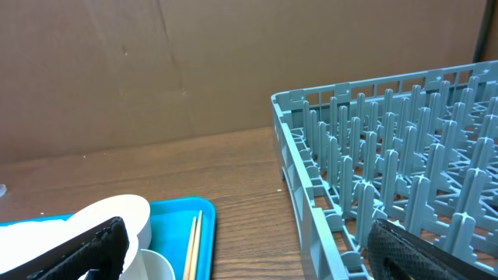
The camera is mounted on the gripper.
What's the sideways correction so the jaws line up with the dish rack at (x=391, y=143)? right 21.3 centimetres
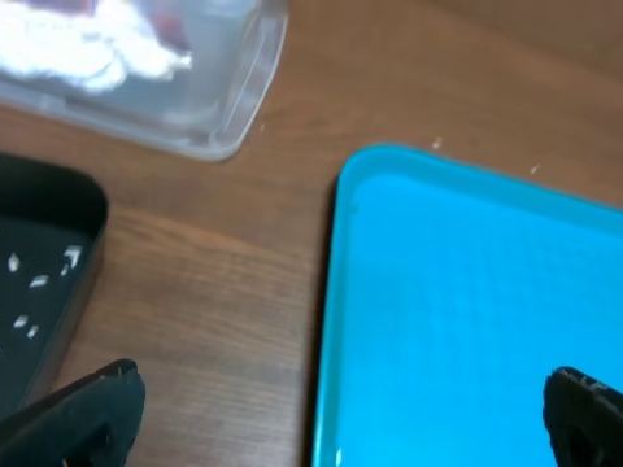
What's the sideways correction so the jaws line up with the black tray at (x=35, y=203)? left 15.0 centimetres
